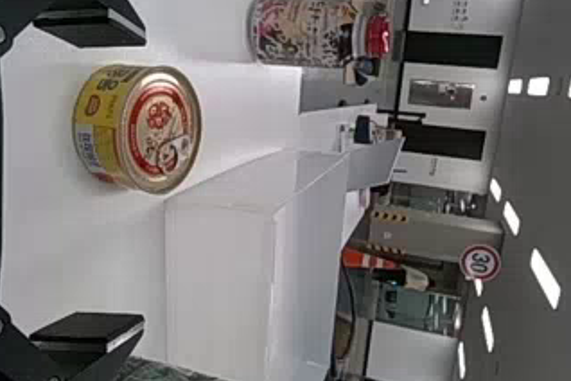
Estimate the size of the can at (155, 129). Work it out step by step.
True size ≈ 8.1 cm
Endpoints: (73, 126), (201, 132)
Size in pixels = √((201 − 73)² + (132 − 126)²) = 128 px
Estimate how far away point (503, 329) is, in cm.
625.3
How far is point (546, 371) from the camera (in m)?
4.400
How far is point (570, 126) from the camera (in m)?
4.807
